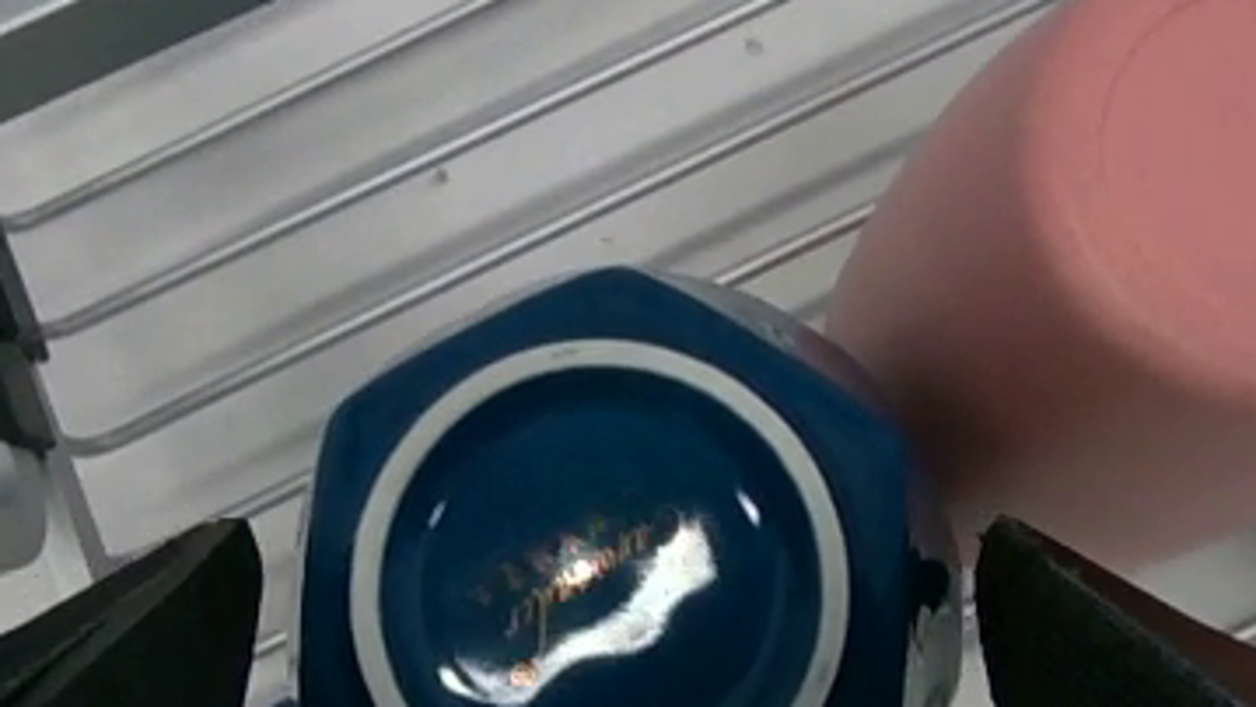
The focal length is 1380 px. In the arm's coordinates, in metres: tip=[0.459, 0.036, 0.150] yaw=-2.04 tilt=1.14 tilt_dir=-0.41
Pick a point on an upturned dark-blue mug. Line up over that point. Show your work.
Upturned dark-blue mug: at (596, 600)
Spot straight below the gripper: (609, 537)
Offset right in the picture ≈ 0.001 m
Offset up in the picture ≈ -0.009 m
Picture right, in the arm's axes = (cos(yaw), sin(yaw)) = (cos(-2.04), sin(-2.04)) = (-0.452, -0.892)
Picture up, in the arm's axes = (-sin(yaw), cos(yaw)) = (0.892, -0.452)
Move = offset right * picture right + offset up * picture up = 0.001 * (-0.452, -0.892) + (-0.009) * (0.892, -0.452) = (-0.008, 0.003) m
Goal = tip + move = (0.459, 0.036) + (-0.008, 0.003) = (0.451, 0.039) m
Distance to move = sqrt((-0.008)^2 + 0.003^2) = 0.009 m
Lined up before moving (within 0.02 m)? 0.009 < 0.02, so yes
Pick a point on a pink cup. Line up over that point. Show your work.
Pink cup: at (1226, 211)
Spot straight below the gripper: (609, 537)
Offset right in the picture ≈ 0.063 m
Offset up in the picture ≈ 0.029 m
Picture right, in the arm's axes = (cos(yaw), sin(yaw)) = (cos(-2.04), sin(-2.04)) = (-0.452, -0.892)
Picture up, in the arm's axes = (-sin(yaw), cos(yaw)) = (0.892, -0.452)
Move = offset right * picture right + offset up * picture up = 0.063 * (-0.452, -0.892) + 0.029 * (0.892, -0.452) = (-0.003, -0.069) m
Goal = tip + move = (0.459, 0.036) + (-0.003, -0.069) = (0.456, -0.033) m
Distance to move = sqrt((-0.003)^2 + (-0.069)^2) = 0.069 m
Lined up before moving (within 0.02 m)? 0.069 >= 0.02, so no
